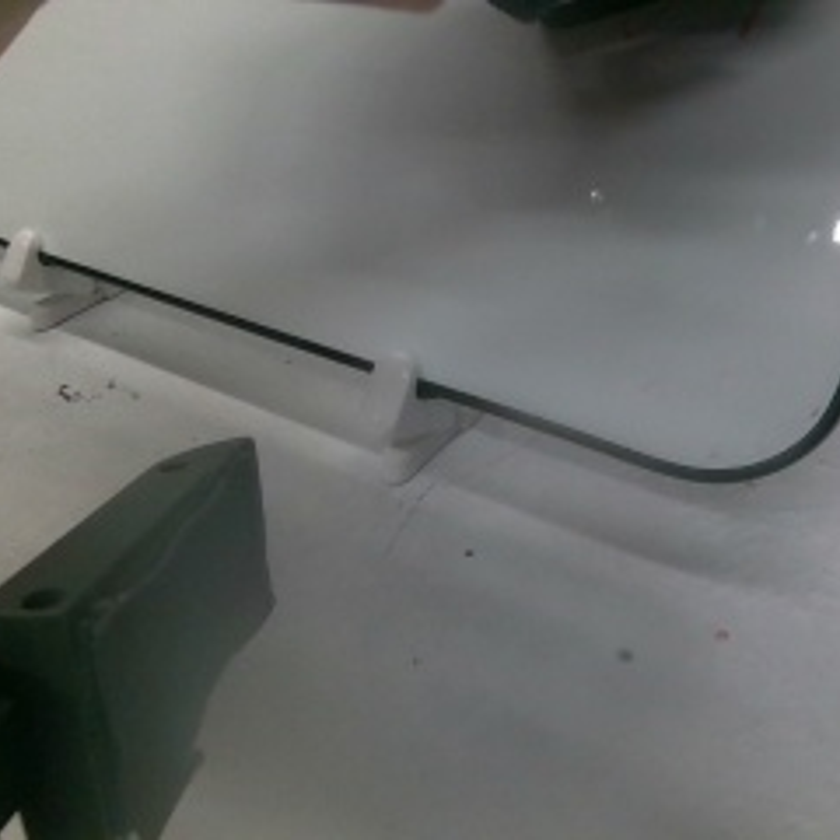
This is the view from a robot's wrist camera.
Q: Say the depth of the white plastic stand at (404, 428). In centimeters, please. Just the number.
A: 19.8
